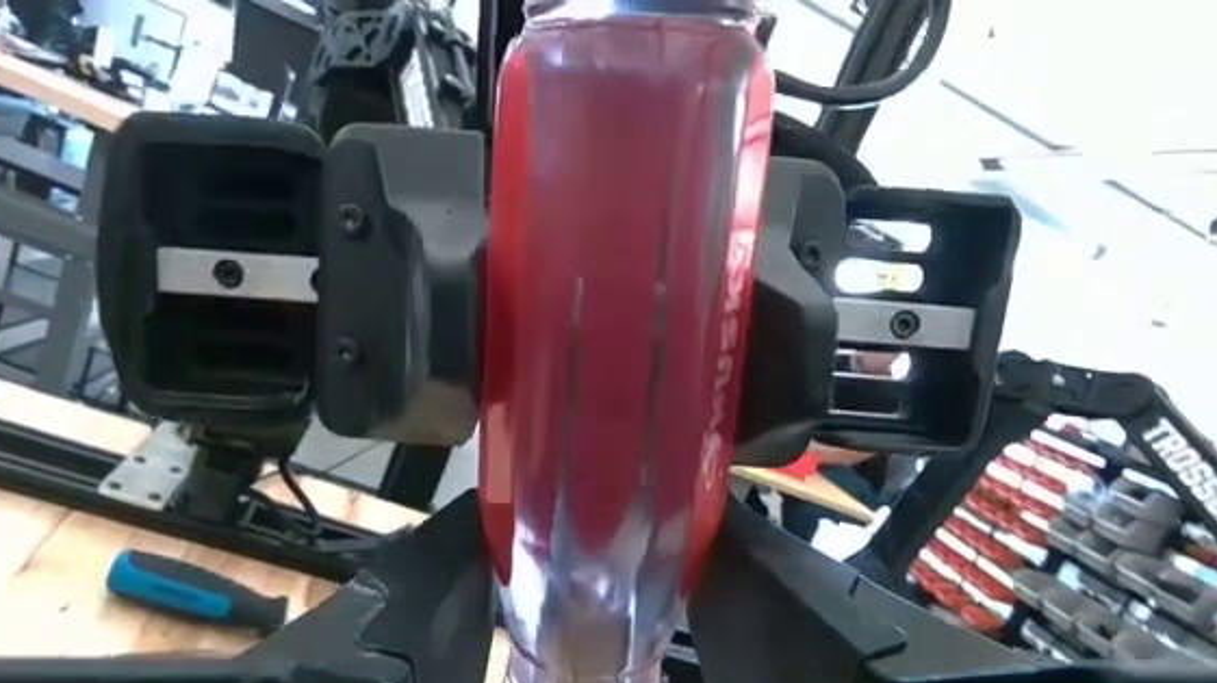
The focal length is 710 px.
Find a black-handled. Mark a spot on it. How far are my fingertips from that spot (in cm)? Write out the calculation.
Where the fingertips would meet: pixel (597, 520), depth ≈ 11.0 cm
Black-handled: pixel (172, 586), depth ≈ 47.8 cm
Ahead = object depth - fingertip depth = 47.8 - 11.0 = 36.8 cm
Right of the fingertips ≈ -25.6 cm
Down from the fingertips ≈ 11.1 cm
Distance = √(ahead² + right² + down²) = √(36.8² + (-25.6)² + 11.1²) = 46.2 cm
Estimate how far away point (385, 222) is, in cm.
12.3
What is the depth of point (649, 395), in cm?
8.1
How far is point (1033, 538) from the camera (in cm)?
321.5
